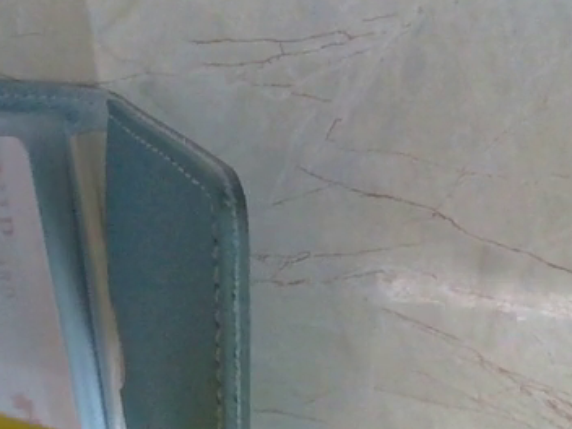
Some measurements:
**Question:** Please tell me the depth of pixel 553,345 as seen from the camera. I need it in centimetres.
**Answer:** Around 12.3cm.

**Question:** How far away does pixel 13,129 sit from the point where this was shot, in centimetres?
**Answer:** I'd say 13.4cm.

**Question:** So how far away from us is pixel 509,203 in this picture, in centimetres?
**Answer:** Depth: 11.7cm.

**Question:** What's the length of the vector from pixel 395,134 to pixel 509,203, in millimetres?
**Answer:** 25mm

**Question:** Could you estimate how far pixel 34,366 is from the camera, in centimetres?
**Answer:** 15.2cm, roughly.

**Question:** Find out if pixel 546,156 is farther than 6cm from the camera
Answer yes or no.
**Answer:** yes

